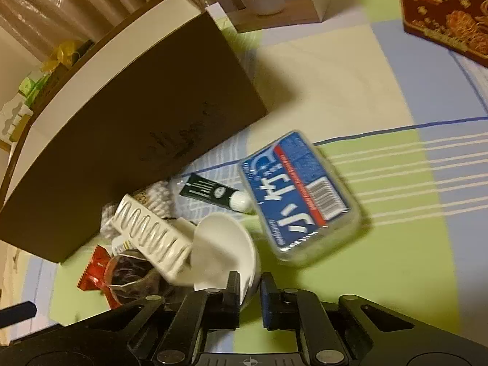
Determine whether the blue-labelled case is narrower than 30 millimetres. Write 1 for yes and 0 for no. Answer: 0
Does the white spoon or the dark tube sit farther from the camera? Answer: The dark tube is further.
